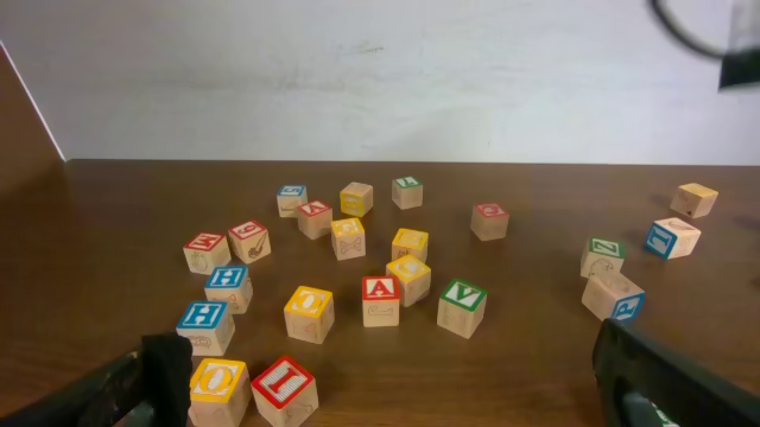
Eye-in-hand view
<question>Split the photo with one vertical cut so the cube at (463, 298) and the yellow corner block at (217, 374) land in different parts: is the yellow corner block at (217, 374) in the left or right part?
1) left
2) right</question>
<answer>1</answer>
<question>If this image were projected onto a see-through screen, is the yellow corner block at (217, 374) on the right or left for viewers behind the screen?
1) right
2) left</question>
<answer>1</answer>
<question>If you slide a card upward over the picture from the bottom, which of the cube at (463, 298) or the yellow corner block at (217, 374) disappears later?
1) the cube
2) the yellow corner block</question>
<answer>1</answer>
